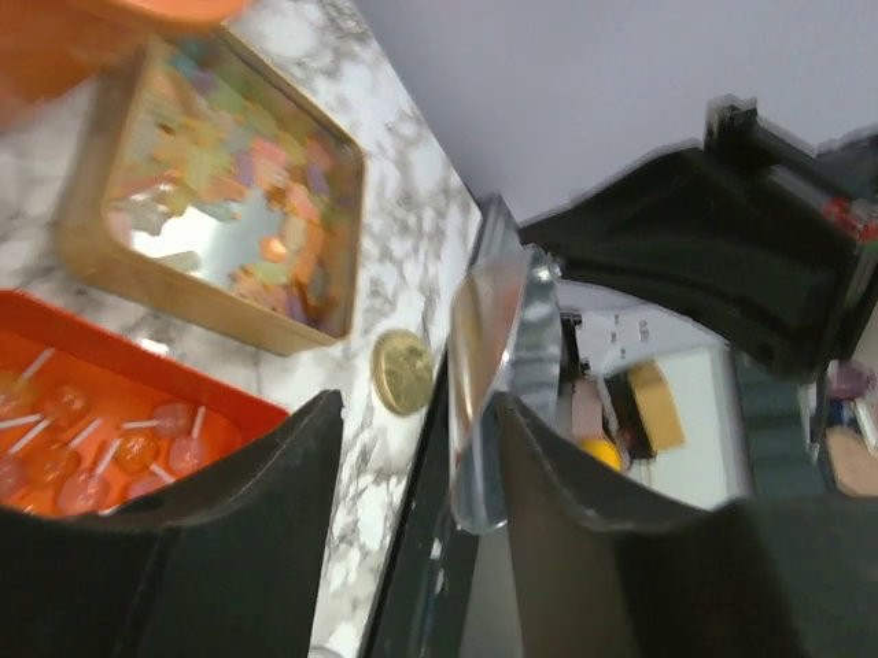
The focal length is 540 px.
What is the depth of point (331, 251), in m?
0.440
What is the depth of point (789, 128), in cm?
65.2
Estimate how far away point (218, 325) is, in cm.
34.9
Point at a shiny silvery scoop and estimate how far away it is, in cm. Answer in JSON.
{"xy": [504, 343], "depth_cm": 17.0}
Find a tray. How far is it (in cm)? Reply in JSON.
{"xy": [211, 209], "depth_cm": 36.6}
